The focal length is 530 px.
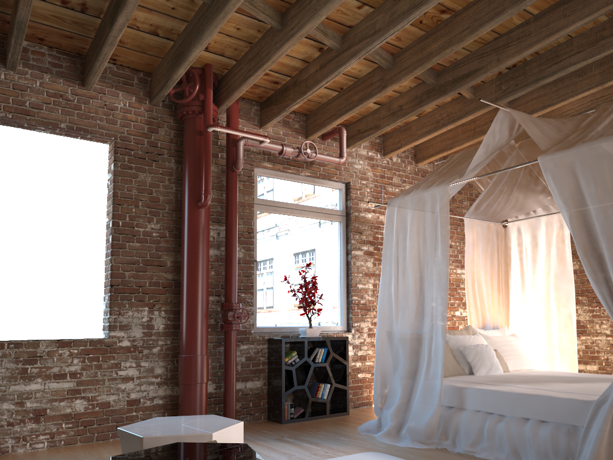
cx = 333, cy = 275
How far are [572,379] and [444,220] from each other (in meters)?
1.70

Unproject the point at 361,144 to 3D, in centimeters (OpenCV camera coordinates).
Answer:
(34, -156, 625)

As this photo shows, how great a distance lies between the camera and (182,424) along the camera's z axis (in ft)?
8.72

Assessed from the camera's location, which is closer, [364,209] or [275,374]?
[275,374]

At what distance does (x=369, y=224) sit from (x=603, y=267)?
3427 mm

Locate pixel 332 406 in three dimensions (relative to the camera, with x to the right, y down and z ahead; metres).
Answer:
(0.00, 1.47, 5.92)

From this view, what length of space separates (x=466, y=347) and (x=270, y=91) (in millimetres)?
3246

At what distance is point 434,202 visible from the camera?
174 inches

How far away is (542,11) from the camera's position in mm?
4304

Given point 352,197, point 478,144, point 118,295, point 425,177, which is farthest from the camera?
point 478,144

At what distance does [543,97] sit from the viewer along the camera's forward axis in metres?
5.57

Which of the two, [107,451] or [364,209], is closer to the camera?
[107,451]

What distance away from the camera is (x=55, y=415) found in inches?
171

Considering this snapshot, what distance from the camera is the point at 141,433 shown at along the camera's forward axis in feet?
8.07

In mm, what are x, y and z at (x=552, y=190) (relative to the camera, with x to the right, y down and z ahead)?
(1493, -579, 3599)

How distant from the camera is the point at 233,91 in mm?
4906

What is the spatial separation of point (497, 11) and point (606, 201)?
172 cm

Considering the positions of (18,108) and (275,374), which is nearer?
(18,108)

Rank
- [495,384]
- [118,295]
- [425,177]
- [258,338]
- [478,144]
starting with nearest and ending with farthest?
[495,384]
[118,295]
[425,177]
[258,338]
[478,144]

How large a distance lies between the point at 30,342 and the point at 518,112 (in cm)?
428

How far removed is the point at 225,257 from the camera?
5130mm

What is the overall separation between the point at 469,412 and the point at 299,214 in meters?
2.99

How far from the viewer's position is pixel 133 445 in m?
2.45
